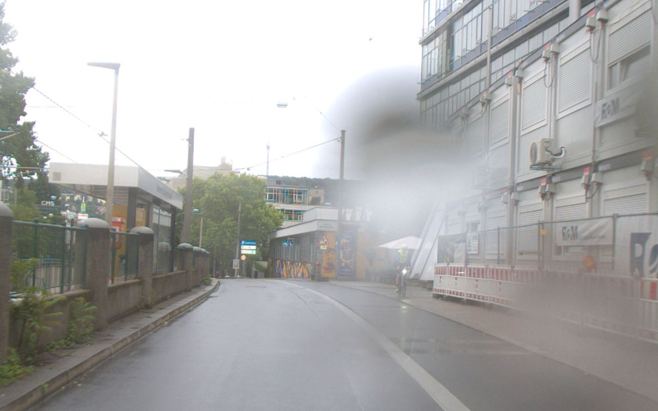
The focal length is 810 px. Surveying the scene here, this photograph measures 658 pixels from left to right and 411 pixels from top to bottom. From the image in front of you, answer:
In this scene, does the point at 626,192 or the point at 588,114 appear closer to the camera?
the point at 626,192

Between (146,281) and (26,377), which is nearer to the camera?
(26,377)

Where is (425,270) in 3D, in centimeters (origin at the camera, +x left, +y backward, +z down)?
(-544, -4562, 347)

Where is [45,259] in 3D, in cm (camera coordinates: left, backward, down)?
(344, -984, 62)

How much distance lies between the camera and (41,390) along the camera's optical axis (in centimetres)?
733

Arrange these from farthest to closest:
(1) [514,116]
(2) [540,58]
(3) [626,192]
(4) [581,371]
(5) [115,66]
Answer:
(1) [514,116] → (2) [540,58] → (5) [115,66] → (3) [626,192] → (4) [581,371]

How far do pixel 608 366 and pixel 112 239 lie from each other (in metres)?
8.05

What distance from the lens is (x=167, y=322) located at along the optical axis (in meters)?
15.3

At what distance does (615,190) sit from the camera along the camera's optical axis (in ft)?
46.7

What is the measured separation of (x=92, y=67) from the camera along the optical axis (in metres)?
14.8

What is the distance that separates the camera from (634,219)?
43.5 ft

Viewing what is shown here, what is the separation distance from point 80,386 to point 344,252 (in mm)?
53935

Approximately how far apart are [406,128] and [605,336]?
51.0 m

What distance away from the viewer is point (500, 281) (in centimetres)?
2036

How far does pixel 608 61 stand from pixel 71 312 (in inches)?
396

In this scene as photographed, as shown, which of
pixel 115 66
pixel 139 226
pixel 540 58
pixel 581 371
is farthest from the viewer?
pixel 540 58

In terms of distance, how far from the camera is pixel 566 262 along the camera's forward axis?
15.6 m

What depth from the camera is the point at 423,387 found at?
334 inches

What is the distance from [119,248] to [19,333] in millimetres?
5764

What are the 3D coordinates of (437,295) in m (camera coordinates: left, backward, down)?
(-3.40, -25.47, 2.70)

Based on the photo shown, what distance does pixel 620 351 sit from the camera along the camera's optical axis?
11.3 meters

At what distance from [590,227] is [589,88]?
2611 mm

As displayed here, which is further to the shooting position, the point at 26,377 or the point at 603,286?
the point at 603,286
